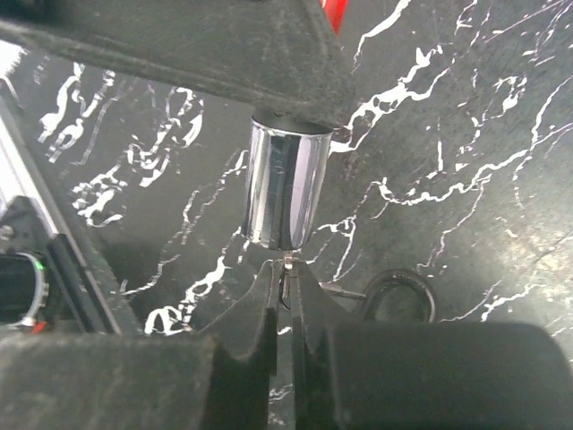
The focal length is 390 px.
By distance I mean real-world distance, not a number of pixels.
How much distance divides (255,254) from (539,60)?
19.9cm

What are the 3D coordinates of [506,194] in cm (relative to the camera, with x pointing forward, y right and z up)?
(20.1, 11.5, 1.1)

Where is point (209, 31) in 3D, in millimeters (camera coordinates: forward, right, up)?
(86, -17, 41)

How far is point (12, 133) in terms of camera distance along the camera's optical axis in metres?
0.433

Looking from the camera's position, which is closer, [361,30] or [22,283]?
[361,30]

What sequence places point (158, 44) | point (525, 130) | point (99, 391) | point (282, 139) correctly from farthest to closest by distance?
point (525, 130)
point (282, 139)
point (158, 44)
point (99, 391)

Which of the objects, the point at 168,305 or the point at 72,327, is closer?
the point at 168,305

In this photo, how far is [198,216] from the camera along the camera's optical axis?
0.291m

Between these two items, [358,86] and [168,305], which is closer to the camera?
[358,86]

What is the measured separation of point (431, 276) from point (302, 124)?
0.142 metres

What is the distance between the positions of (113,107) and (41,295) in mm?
178

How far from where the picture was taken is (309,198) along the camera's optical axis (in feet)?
0.404

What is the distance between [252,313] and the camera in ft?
0.316

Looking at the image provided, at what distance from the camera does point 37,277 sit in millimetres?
341

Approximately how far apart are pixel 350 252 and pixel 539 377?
20.3 cm

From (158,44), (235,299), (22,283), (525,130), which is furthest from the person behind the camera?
(22,283)

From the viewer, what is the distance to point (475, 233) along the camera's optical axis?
0.673ft

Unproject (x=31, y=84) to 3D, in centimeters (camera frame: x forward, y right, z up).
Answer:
(42.5, -27.8, 14.2)

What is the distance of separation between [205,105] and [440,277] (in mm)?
212

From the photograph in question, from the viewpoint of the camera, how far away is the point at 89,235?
34.5cm

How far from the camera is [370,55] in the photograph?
9.76 inches

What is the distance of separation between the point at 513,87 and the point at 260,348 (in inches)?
8.14

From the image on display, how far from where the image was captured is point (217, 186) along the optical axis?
28.8 centimetres
